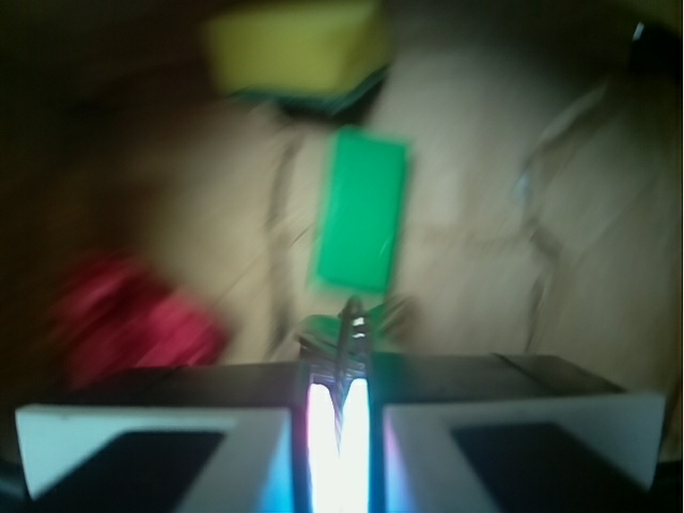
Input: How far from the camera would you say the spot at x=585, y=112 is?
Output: 13.2 centimetres
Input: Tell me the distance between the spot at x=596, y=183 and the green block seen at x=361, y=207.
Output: 9.4 centimetres
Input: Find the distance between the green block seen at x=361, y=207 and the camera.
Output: 13.4 centimetres
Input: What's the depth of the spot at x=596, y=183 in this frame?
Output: 13.2 centimetres
